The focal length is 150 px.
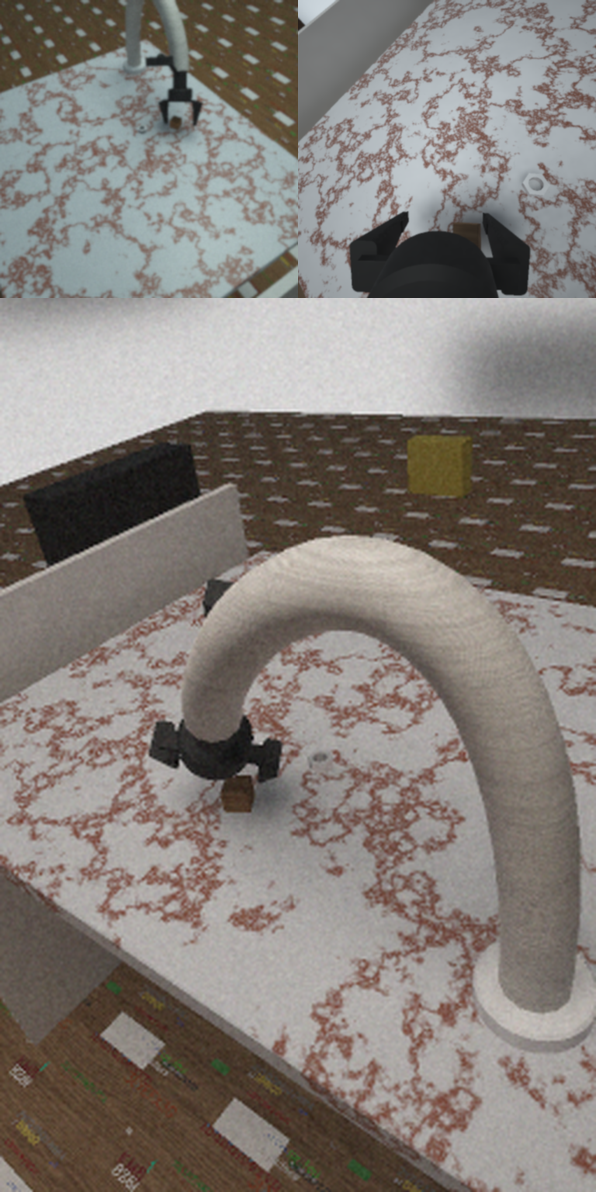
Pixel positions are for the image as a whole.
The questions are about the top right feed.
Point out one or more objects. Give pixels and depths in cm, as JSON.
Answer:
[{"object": "cube", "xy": [469, 231], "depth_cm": 16.5}, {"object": "nut", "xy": [540, 180], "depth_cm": 17.9}]

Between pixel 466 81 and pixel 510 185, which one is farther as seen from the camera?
pixel 466 81

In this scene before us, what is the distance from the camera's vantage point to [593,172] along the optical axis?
0.173 meters

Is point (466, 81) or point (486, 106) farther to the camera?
point (466, 81)

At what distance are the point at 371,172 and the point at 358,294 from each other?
0.552ft

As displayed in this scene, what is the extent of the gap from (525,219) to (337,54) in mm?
573

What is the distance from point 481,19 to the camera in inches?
15.06

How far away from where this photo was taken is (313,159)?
0.348 meters

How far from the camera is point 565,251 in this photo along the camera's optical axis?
15.3cm

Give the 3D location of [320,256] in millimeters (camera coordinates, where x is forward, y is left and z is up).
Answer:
(243, 194, -166)

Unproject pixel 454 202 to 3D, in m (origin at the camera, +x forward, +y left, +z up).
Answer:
(0.211, -0.012, -0.076)

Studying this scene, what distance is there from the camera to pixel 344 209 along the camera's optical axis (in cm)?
26.6

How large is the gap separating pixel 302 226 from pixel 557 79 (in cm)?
50.9

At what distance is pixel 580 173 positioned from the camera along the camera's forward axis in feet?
0.581

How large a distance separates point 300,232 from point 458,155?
1.001ft

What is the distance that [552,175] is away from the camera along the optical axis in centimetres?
18.6

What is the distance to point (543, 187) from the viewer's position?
0.565 ft

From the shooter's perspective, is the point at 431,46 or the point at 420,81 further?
the point at 431,46
